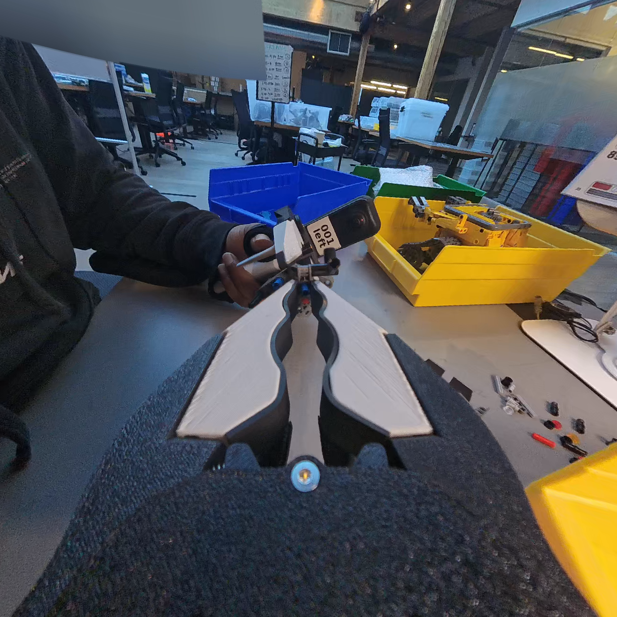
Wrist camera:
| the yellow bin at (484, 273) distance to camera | 36 cm. |
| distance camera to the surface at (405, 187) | 60 cm. |
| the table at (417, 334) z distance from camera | 33 cm. |
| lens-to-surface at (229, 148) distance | 489 cm. |
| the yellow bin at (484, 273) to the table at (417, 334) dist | 13 cm. |
